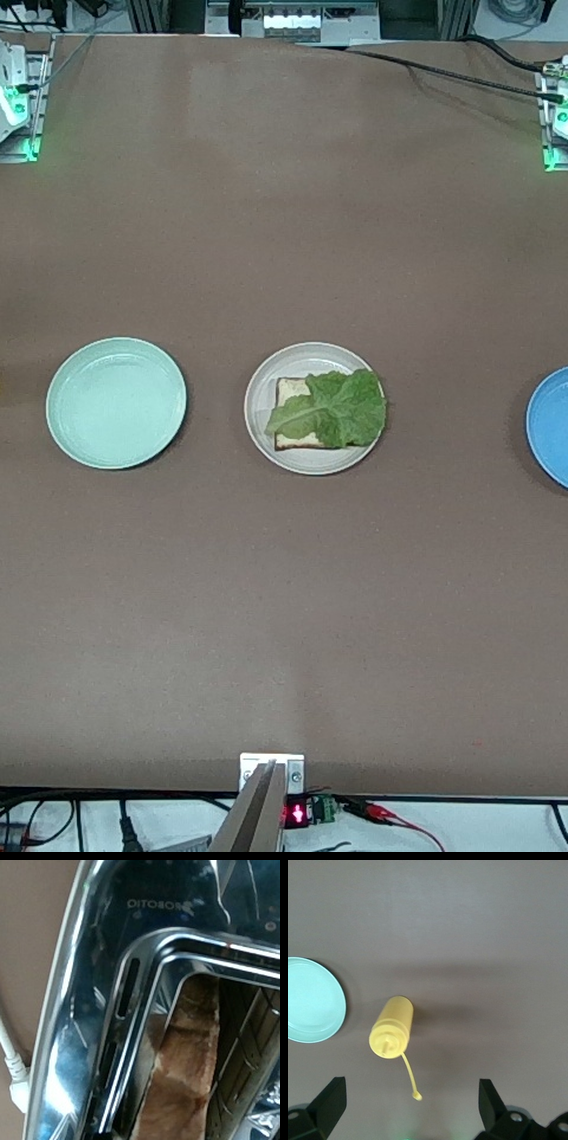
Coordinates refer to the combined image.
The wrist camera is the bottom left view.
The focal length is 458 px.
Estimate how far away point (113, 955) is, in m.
0.117
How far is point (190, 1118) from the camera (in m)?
0.127
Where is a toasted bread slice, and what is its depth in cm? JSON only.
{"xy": [179, 1109], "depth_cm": 12.7}
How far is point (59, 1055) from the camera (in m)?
0.135
